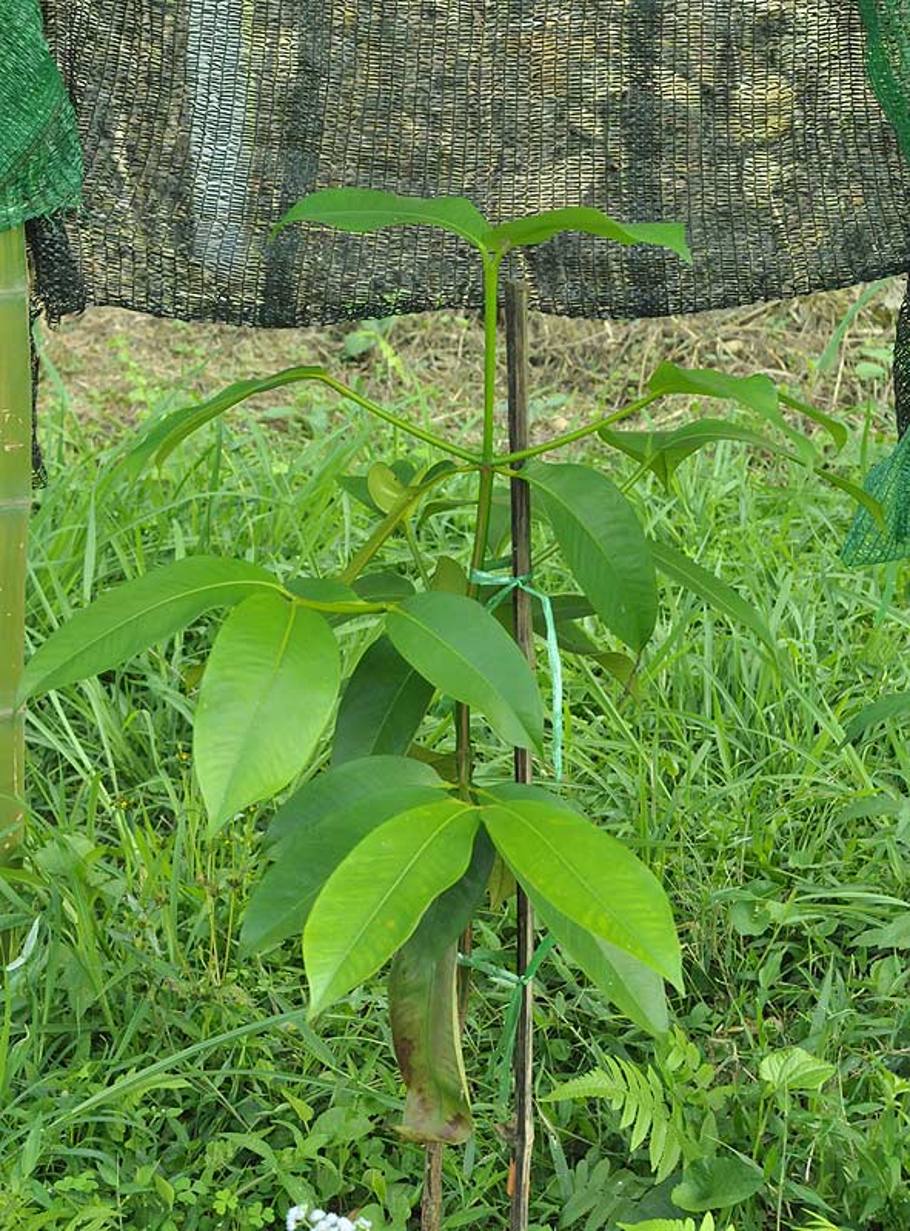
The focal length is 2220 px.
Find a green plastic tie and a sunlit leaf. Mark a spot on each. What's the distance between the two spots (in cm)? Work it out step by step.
Green plastic tie: at (550, 643), depth ≈ 184.4 cm
Sunlit leaf: at (139, 617), depth ≈ 153.8 cm
Difference in the image plane ≈ 29.8 cm
Depth difference = 184.4 - 153.8 = 30.6 cm
Total distance = √(difference in the image plane² + depth difference²) = √(29.8² + 30.6²) = 42.7 cm
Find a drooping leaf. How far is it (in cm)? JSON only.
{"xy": [434, 1008], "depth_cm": 177.9}
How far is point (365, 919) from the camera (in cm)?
141.5
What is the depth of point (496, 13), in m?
2.46
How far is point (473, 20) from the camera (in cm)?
245.7
